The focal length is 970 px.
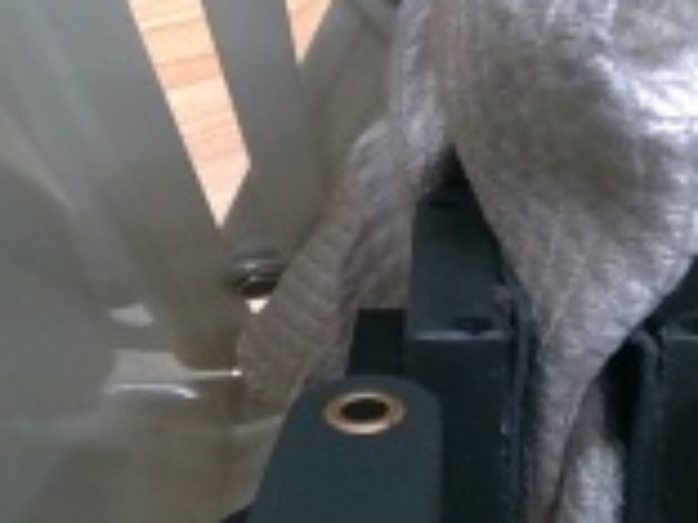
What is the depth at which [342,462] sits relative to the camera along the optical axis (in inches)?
2.63

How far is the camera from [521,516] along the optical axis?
0.09m

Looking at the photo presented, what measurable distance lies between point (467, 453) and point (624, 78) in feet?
0.11

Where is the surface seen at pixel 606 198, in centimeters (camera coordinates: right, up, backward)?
(2.1, 0.5, -7.9)

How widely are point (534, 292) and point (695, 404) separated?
0.053 feet

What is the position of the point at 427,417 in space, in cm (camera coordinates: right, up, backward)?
(0.6, -1.1, -7.1)

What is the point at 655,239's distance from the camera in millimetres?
79

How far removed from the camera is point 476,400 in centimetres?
7.8

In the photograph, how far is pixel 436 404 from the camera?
7.2 cm

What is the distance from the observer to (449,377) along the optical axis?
0.08 meters

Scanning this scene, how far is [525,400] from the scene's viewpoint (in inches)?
3.30

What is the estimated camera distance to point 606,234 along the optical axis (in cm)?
8.0

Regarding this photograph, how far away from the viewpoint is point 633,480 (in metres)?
0.08

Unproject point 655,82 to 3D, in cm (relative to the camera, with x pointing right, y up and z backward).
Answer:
(2.5, 1.4, -7.6)
